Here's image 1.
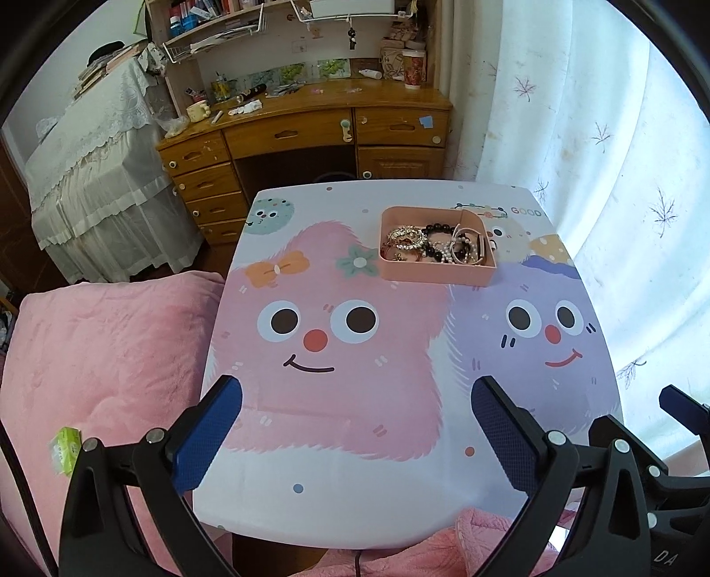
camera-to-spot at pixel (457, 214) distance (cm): 44.1
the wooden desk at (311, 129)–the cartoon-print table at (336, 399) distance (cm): 89.8
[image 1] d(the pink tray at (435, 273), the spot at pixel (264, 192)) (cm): 43.2
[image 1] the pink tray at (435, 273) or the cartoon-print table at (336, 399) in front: cartoon-print table
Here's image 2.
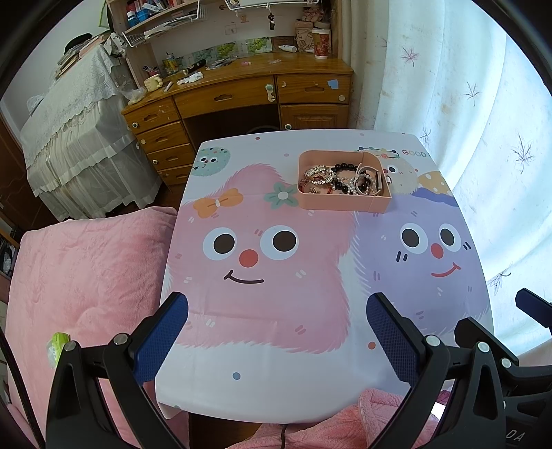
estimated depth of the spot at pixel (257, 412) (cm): 23.8
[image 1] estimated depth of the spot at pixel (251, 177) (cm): 107.7
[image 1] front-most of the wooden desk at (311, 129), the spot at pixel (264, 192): spot at pixel (264, 192)
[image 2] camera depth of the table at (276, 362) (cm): 27.9
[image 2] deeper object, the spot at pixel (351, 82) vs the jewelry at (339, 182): spot at pixel (351, 82)
